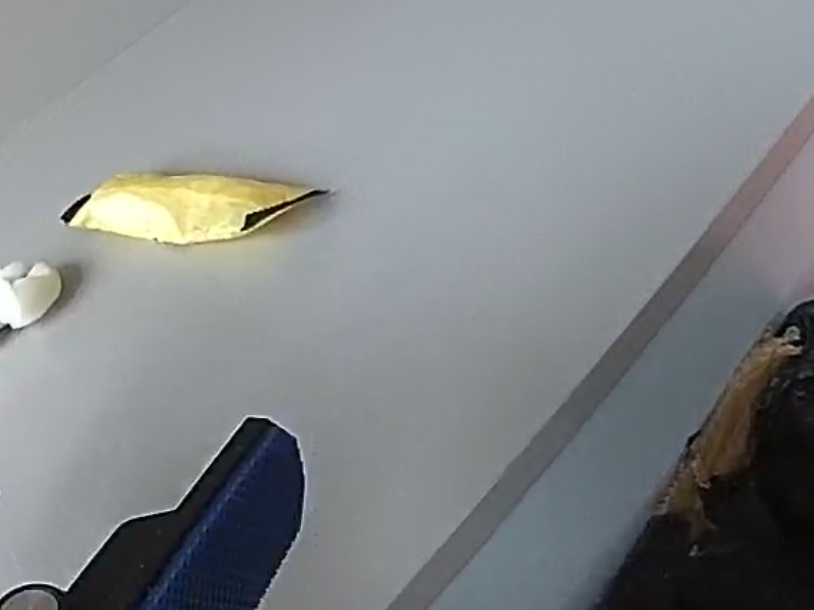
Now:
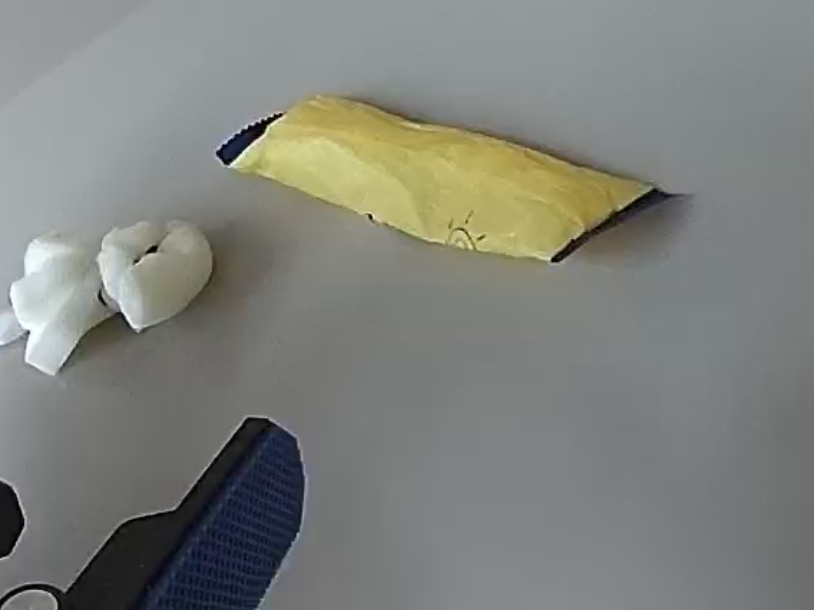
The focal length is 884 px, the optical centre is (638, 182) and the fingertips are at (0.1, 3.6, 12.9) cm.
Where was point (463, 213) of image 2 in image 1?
[200, 219]
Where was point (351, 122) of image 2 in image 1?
[139, 181]
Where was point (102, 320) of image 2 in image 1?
out of view
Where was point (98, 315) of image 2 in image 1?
out of view
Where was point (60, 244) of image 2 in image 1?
out of view
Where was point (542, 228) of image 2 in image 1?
[238, 216]
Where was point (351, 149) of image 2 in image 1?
[139, 196]
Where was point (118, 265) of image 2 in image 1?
[1, 291]
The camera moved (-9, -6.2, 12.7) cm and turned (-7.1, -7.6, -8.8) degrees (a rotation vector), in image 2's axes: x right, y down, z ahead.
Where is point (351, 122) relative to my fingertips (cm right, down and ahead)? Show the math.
Same point in image 1: (139, 181)
Lens distortion: too large to triangulate
Depth ≈ 26.4 cm
Right of the camera ≈ -8.9 cm
Down from the camera ≈ -1.9 cm
From the fingertips = (right, down, depth) − fingertips = (-8.9, -1.9, 26.4) − (0.1, 3.6, 12.9) = (-9.0, -5.5, 13.5) cm
Would the fingertips close on that exact spot? no
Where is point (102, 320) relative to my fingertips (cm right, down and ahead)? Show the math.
Same point in image 1: out of view, so can't triangulate
Depth ≈ 24.2 cm
Right of the camera ≈ -17.1 cm
Down from the camera ≈ 4.4 cm
From the fingertips = (right, down, depth) − fingertips = (-17.1, 4.4, 24.2) − (0.1, 3.6, 12.9) = (-17.2, 0.8, 11.3) cm
Would the fingertips close on that exact spot? no
